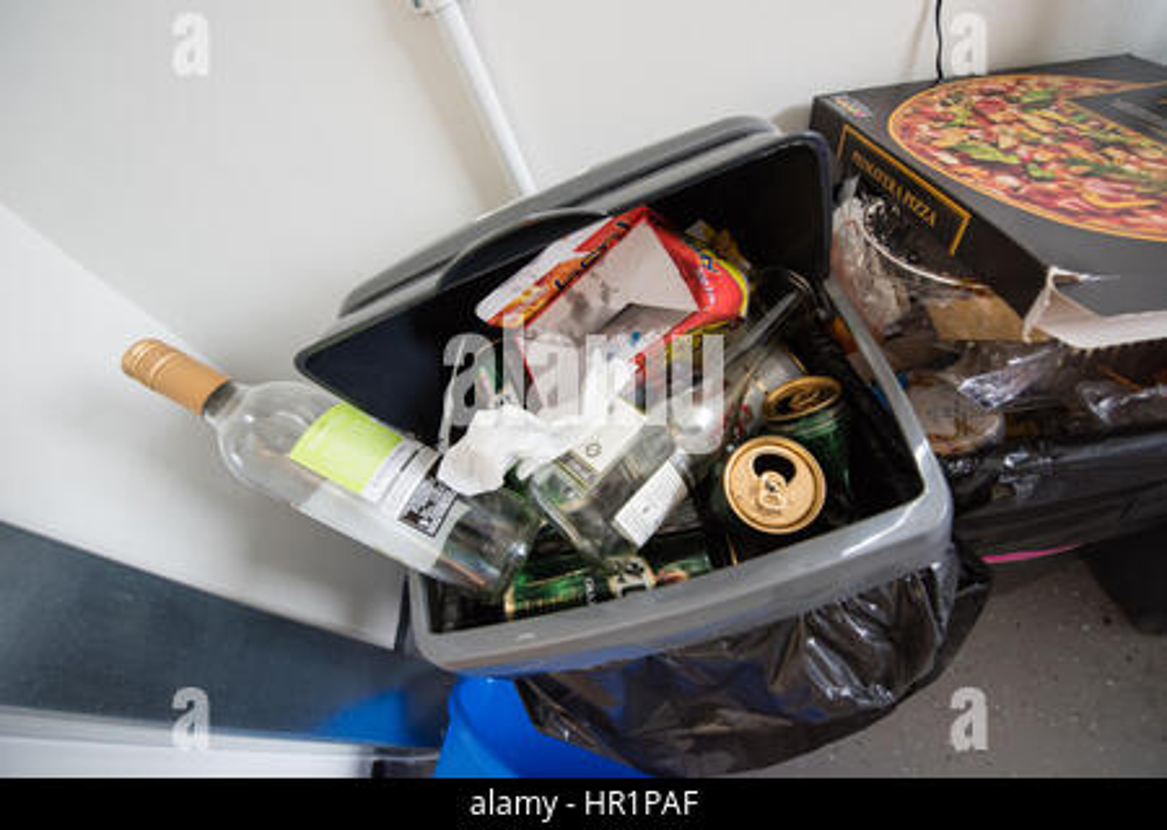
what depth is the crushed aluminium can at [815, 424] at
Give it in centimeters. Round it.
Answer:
41 cm.
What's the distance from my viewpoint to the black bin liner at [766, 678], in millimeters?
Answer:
485 mm.
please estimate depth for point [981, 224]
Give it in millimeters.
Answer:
423 mm.
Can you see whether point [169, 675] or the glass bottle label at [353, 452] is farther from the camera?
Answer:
Point [169, 675].
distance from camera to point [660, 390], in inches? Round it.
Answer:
18 in.
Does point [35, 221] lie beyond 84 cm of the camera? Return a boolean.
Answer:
False
